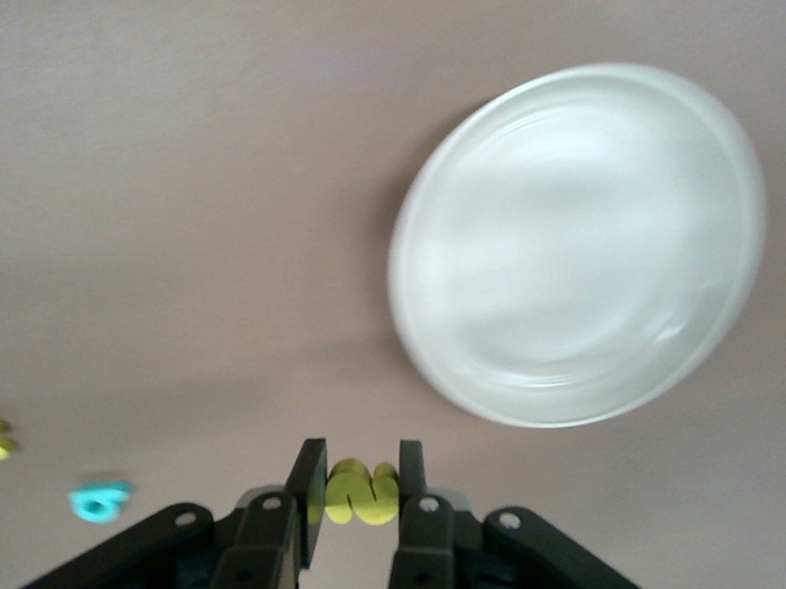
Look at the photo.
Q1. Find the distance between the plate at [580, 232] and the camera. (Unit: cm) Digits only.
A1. 26.8

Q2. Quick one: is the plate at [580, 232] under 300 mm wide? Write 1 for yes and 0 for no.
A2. 1

